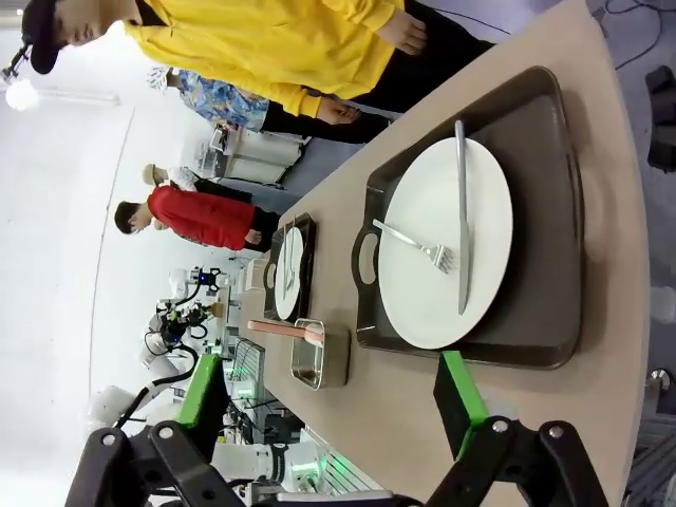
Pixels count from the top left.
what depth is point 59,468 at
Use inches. Estimated at 129.4 inches.
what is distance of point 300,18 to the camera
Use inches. Depth: 28.5 inches.
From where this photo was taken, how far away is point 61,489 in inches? It's roughly 114.4 inches from the lens.
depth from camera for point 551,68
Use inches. 12.8 inches.
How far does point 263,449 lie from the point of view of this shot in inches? 40.5 inches.
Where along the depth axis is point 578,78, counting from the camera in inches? Looks like 11.6 inches.
